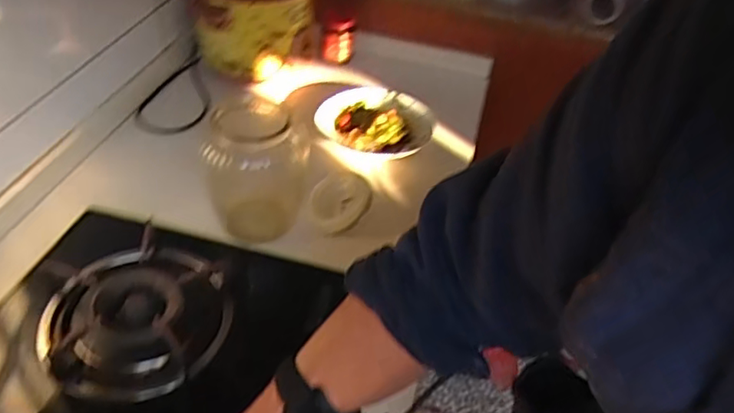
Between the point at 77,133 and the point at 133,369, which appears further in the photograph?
the point at 77,133

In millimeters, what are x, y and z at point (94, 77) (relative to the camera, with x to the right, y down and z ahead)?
(-439, -209, 974)

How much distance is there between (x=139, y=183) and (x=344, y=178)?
33.9cm

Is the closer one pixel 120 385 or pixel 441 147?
pixel 120 385

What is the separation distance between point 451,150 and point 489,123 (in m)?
0.108

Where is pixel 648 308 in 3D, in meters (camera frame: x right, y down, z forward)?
(0.106, 0.039, 0.227)

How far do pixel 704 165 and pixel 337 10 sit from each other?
1.033 metres

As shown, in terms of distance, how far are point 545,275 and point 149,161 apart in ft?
2.719

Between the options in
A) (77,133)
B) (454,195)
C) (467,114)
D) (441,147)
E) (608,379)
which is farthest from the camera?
(467,114)

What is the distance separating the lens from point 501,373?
48.2 centimetres

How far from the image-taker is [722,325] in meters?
0.212

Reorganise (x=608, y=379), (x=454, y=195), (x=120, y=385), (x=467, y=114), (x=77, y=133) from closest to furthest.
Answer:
1. (x=608, y=379)
2. (x=454, y=195)
3. (x=120, y=385)
4. (x=77, y=133)
5. (x=467, y=114)

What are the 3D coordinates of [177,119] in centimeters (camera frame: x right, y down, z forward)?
(-32.7, -15.1, 104.3)

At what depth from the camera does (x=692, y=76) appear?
22.2 cm

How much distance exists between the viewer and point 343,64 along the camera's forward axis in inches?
49.13

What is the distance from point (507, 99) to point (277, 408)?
82.7cm

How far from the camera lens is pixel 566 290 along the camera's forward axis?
28.6 cm

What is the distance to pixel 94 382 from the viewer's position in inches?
26.31

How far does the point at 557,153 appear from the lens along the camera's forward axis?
302 millimetres

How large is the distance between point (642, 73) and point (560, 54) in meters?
0.962

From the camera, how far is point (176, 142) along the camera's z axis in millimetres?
1032

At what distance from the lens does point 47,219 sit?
848 mm
